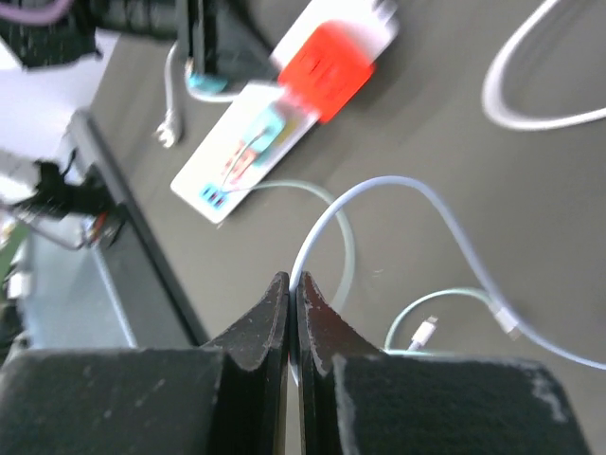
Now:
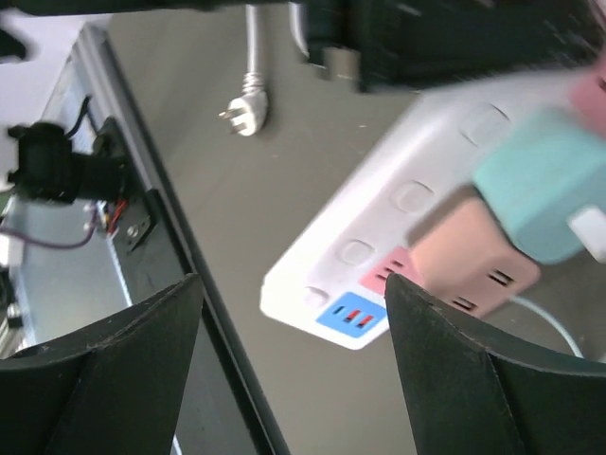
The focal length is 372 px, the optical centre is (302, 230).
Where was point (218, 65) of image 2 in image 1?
[155, 112]
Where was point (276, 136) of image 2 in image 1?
[187, 142]
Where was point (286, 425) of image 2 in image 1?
[206, 317]
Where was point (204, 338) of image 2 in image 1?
[156, 285]
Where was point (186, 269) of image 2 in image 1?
[144, 245]
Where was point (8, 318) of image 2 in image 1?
[18, 342]
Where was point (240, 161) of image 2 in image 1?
[170, 163]
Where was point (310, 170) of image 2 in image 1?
hidden
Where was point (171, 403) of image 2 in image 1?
on the gripper
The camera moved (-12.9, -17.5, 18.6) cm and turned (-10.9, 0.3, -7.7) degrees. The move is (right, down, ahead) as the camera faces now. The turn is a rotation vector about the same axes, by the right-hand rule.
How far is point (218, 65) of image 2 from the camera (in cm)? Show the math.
In image 1: (155, 112)
Lens distortion: small
Corrected for the turn = (155, 112) rotated by (10.9, -0.3, 7.7) degrees = (163, 6)
Disparity in y = 6 - 65 = -59 px
Pixels from centre = 6 - 230 = -224 px
Depth = (focal length × move down - pixels from centre × move ahead) / disparity = (372 × (-17.5) - (-224) × 18.6) / (-59) = (-6510 - (-4166.4)) / (-59) = -2343.6 / (-59) = 39.7 cm
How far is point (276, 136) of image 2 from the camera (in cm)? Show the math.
In image 1: (187, 142)
Lens distortion: small
Corrected for the turn = (187, 142) rotated by (10.9, -0.3, 7.7) degrees = (195, 46)
Disparity in y = 46 - 136 = -90 px
Pixels from centre = 46 - 230 = -184 px
Depth = (focal length × move down - pixels from centre × move ahead) / disparity = (372 × (-17.5) - (-184) × 18.6) / (-90) = (-6510 - (-3422.4)) / (-90) = -3087.6 / (-90) = 34.3 cm
